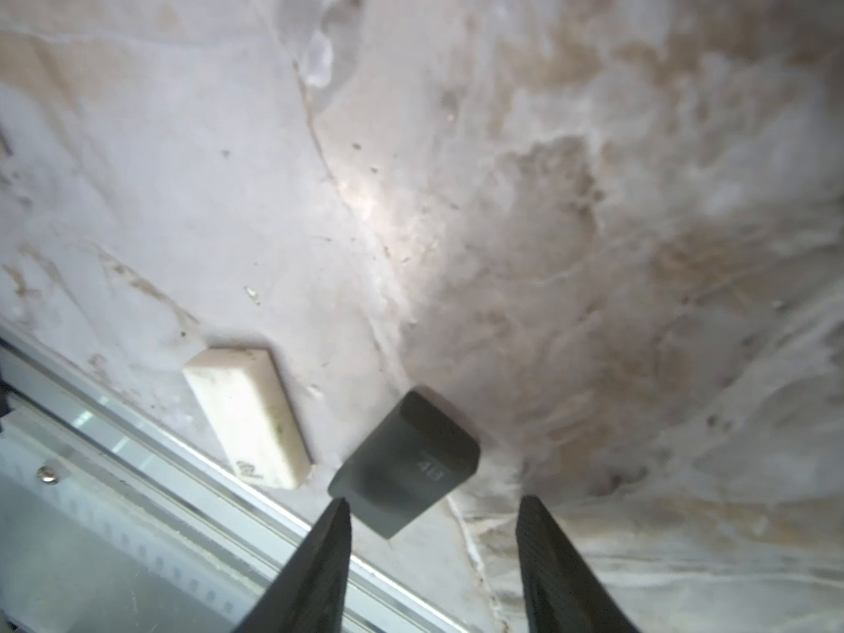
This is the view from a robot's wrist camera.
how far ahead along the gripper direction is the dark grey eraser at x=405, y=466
6 millimeters
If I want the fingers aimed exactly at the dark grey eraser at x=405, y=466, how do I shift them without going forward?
left 9 millimeters / up 11 millimeters
